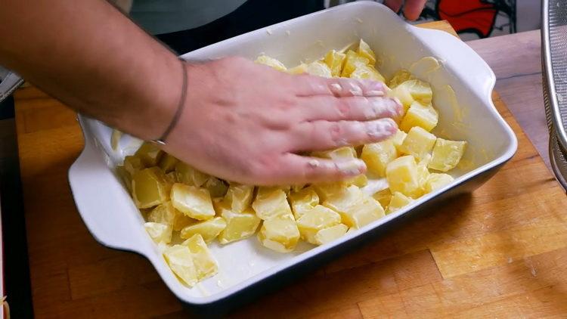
Edge to edge, how wide is the diced potato at <354, 207>? Tell me briefly.
Answer:
The estimated width of the diced potato at <354, 207> is 1.1 inches.
How much length does the yellow potato piece at <205, 229> have? Tell me briefly.
Answer:
The object referred to as the yellow potato piece at <205, 229> is roughly 1.4 inches long.
The diced potato at <354, 207> — how long is it? Tell me briefly.
Answer:
The longest visible dimension of the diced potato at <354, 207> is 1.7 inches.
